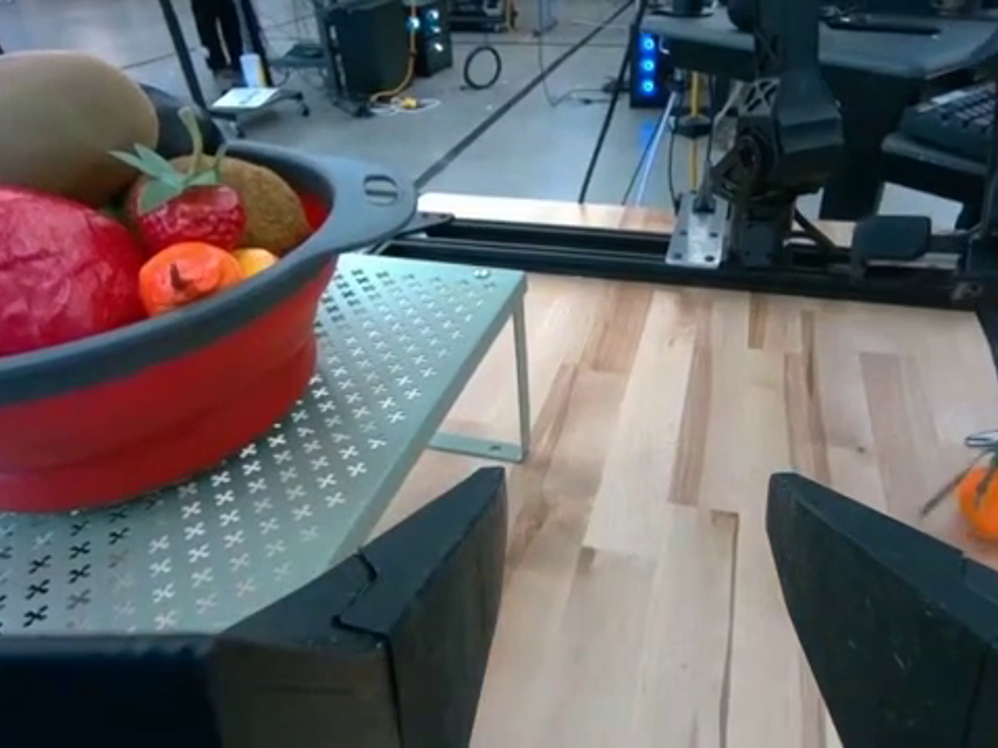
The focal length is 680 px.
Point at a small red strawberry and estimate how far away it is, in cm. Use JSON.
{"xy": [186, 208], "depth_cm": 20.7}
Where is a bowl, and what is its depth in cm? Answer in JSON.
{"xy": [65, 426], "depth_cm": 18.9}
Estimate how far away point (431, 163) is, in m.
3.286
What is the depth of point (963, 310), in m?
0.583
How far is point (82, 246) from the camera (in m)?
0.190
